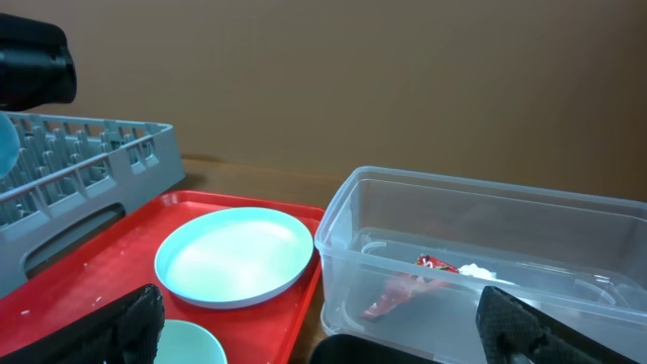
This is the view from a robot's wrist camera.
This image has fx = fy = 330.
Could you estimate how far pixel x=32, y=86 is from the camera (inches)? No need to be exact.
10

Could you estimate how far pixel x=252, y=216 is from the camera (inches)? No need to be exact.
19

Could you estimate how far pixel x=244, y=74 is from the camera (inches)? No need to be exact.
24

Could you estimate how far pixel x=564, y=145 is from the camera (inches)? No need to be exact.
20

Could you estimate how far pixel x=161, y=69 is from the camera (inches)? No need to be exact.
26

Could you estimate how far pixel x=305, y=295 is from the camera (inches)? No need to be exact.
13

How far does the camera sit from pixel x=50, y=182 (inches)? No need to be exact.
15

